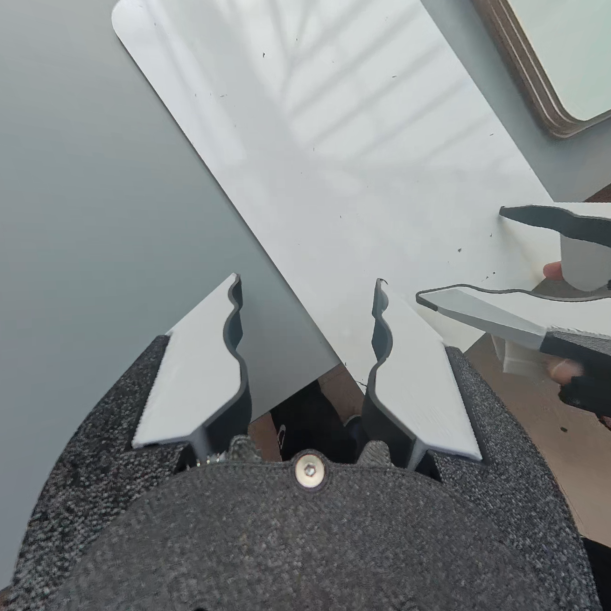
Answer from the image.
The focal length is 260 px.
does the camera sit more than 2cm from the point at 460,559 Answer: Yes.
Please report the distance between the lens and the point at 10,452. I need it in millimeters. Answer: Around 127mm.
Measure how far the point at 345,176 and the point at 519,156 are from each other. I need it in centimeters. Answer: Around 16.1cm.
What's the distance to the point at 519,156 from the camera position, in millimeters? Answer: Around 218mm.
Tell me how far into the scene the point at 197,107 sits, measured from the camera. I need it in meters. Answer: Around 0.168m.
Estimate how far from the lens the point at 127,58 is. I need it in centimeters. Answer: Around 16.2cm.
